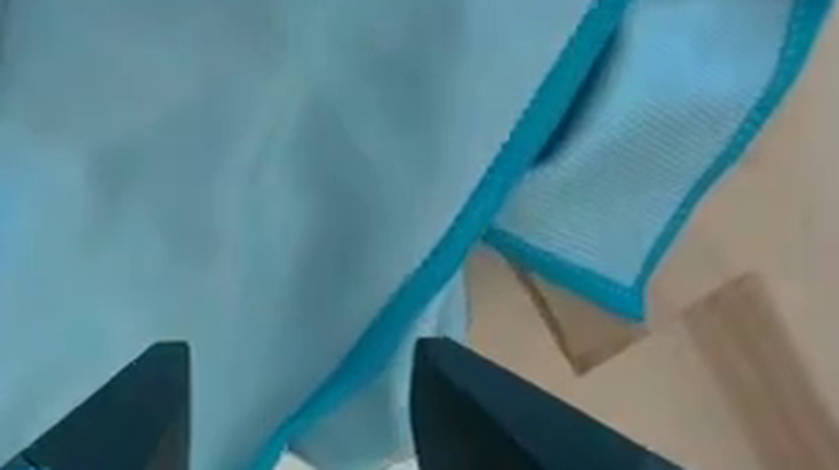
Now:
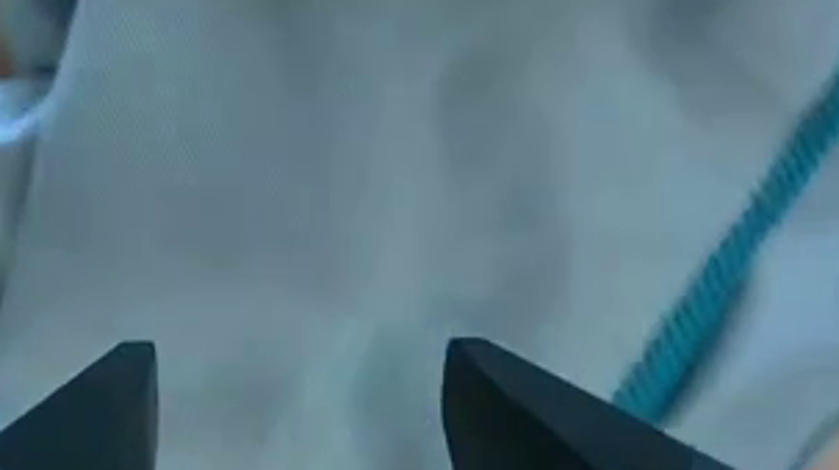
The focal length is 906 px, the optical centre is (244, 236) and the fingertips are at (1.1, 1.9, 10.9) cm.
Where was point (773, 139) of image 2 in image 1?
out of view
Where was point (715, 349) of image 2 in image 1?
[594, 90]
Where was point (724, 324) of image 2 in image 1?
[600, 69]
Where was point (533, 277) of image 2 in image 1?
[432, 34]
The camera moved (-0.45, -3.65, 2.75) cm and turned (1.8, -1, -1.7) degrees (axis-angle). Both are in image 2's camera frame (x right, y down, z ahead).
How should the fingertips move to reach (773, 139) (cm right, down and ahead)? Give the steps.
Match in image 1: out of view, so can't triangulate
Depth ~ 13.1 cm
Right of the camera = (x - centre x) * depth / focal length = (773 - 244) * 13.1 / 906 = 7.6 cm
Down from the camera = (y - centre y) * depth / focal length = (139 - 236) * 13.1 / 906 = -1.4 cm
From the fingertips = (right, down, depth) - fingertips = (7.6, -1.4, 13.1) - (1.1, 1.9, 10.9) = (6.5, -3.3, 2.2) cm
Between the fingers? no
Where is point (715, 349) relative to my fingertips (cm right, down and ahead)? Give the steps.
Match in image 1: (594, 90)
Lens distortion: small
Without the rotation = (594, 90) rotated by (-1.8, 1, 1.7) degrees = (614, 129)
Disparity in y = 129 - 349 = -220 px
Pixels from centre = 129 - 236 = -107 px
Depth = (focal length * move down - pixels from centre * move ahead) / disparity = (906 * (-3.65) - (-107) * 2.75) / (-220) = (-3306.9 - (-294.25)) / (-220) = -3012.65 / (-220) = 13.7 cm
Right of the camera = (x - centre x) * depth / focal length = (715 - 244) * 13.7 / 906 = 7.1 cm
Down from the camera = (y - centre y) * depth / focal length = (349 - 236) * 13.7 / 906 = 1.7 cm
From the fingertips = (right, down, depth) - fingertips = (7.1, 1.7, 13.7) - (1.1, 1.9, 10.9) = (6.0, -0.2, 2.8) cm
Between the fingers? no
